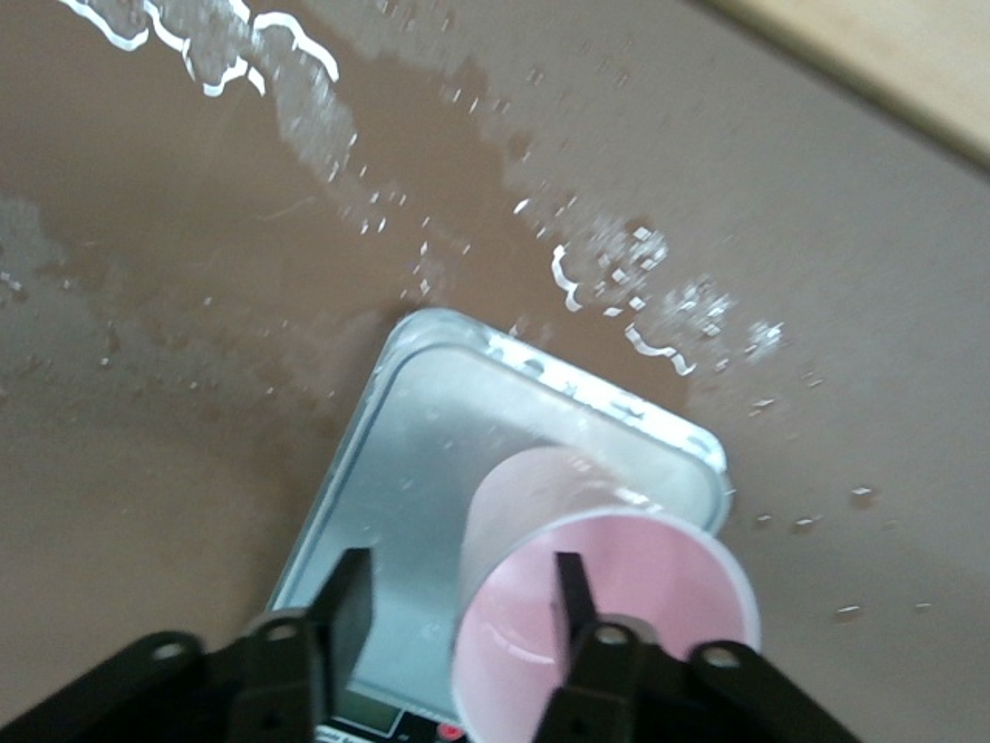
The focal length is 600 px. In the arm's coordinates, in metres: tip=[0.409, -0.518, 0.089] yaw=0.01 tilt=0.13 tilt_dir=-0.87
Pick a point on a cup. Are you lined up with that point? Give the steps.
Cup: pixel (661, 571)
Spot straight below the gripper: (462, 605)
Error right in the picture ≈ 0.063 m
Error up in the picture ≈ -0.005 m (as if seen from straight overhead; perspective puts the point's pixel above the landing spot)
Picture right, in the arm's axes = (cos(yaw), sin(yaw)) = (cos(0.01), sin(0.01)) = (1.000, 0.010)
Picture up, in the arm's axes = (-sin(yaw), cos(yaw)) = (-0.010, 1.000)
Move = error right × picture right + error up × picture up = 0.063 × (1.000, 0.010) + (-0.005) × (-0.010, 1.000) = (0.063, -0.004) m
Goal = tip + move = (0.409, -0.518) + (0.063, -0.004) = (0.472, -0.522) m
Distance to move = √(0.063² + (-0.004)²) = 0.063 m
Lined up (within 0.02 m)? 0.063 ≥ 0.02, so no
